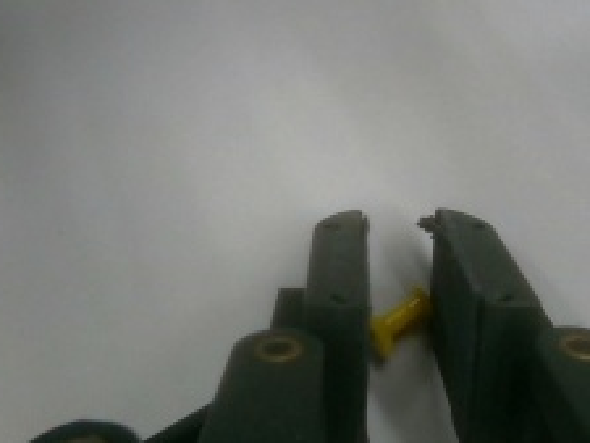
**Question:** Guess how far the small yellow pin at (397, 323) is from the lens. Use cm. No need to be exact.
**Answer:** about 10 centimeters

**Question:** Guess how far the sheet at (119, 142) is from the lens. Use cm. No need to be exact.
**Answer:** about 13 centimeters

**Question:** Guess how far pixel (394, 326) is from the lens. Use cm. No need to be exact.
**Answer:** about 10 centimeters

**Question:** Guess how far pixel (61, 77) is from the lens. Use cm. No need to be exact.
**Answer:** about 14 centimeters

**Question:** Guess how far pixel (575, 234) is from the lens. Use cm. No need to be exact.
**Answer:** about 11 centimeters

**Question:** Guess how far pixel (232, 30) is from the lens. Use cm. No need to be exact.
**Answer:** about 14 centimeters

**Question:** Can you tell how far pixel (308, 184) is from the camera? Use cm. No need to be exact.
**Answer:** about 12 centimeters

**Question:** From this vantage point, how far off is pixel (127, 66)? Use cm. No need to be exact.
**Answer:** about 14 centimeters

